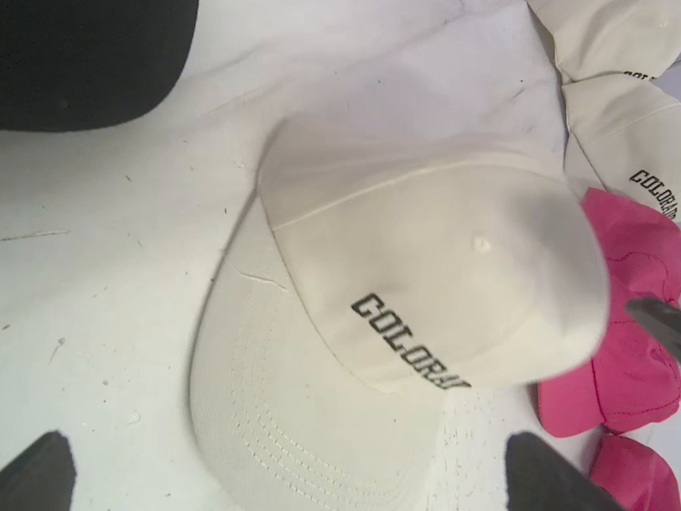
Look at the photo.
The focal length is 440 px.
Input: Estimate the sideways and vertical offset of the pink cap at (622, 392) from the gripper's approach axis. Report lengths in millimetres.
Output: It's 274 millimetres to the right and 204 millimetres down.
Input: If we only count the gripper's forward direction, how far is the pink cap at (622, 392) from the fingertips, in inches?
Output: 7.8 inches forward.
